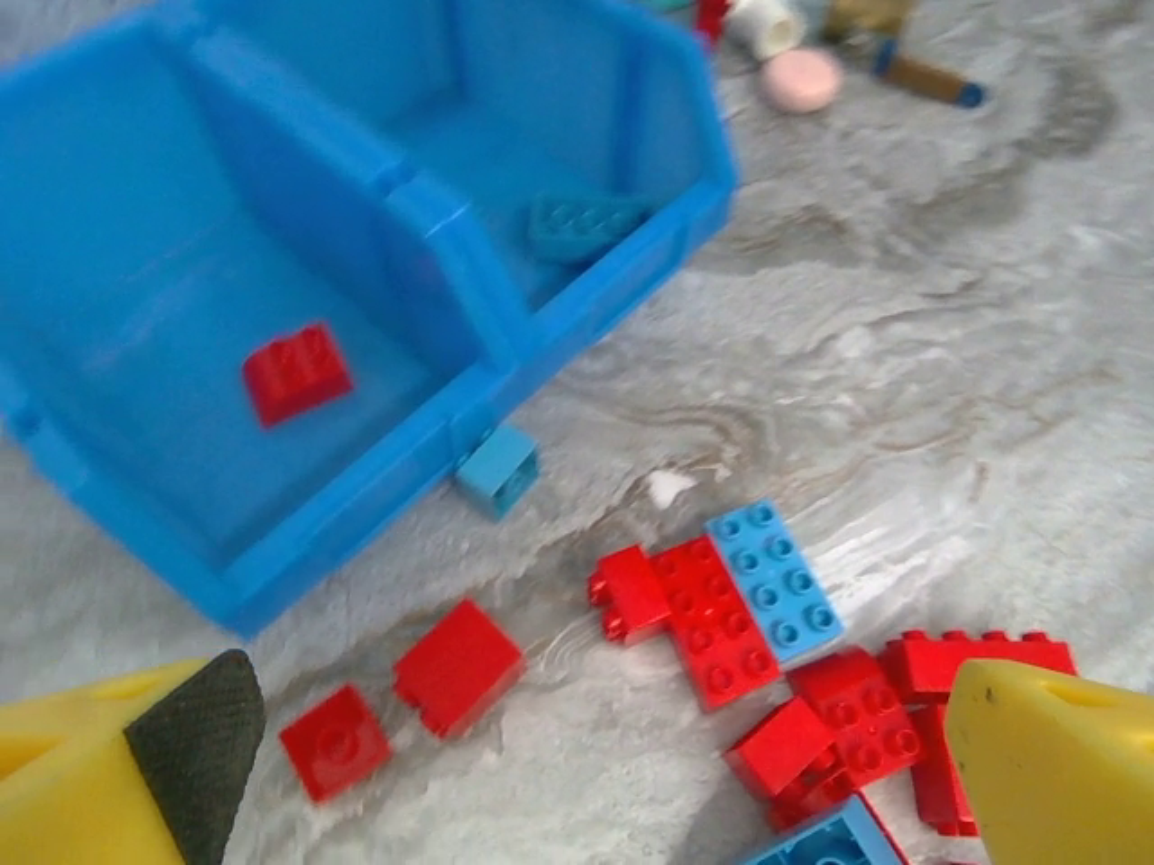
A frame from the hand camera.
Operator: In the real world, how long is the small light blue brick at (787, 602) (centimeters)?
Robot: 6.3 centimeters
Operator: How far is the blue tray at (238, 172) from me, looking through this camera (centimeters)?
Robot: 37.1 centimeters
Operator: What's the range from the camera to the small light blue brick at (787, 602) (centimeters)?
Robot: 28.7 centimeters
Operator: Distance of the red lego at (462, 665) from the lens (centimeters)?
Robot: 26.1 centimeters
